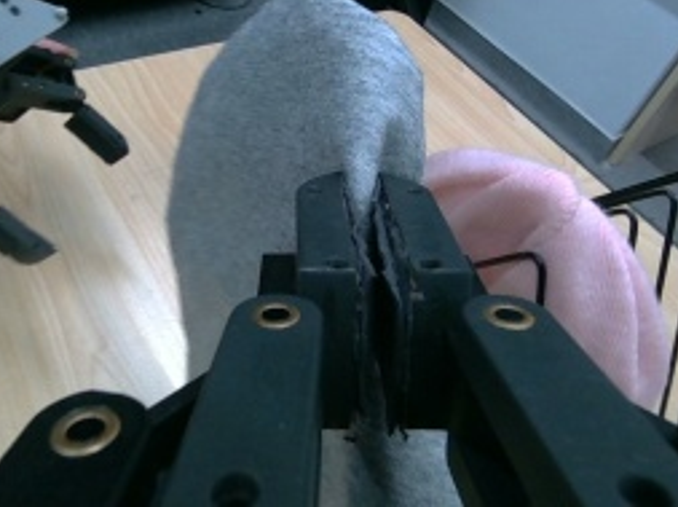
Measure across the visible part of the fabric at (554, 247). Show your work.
True size ≈ 12.1 cm
Edge pixels: (445, 151), (668, 348)
Size in the image = √((668 − 445)² + (348 − 151)²) = 298 px
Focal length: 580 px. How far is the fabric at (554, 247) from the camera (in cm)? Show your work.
Depth = focal length × true size ÷ size in the image = 580 × 12.1 ÷ 298 = 23.6 cm
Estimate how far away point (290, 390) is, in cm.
5.8
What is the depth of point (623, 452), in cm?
5.0
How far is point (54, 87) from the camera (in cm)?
34.5
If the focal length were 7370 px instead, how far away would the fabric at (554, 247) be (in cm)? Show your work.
Depth = focal length × true size ÷ size in the image = 7370 × 12.1 ÷ 298 = 299.3 cm
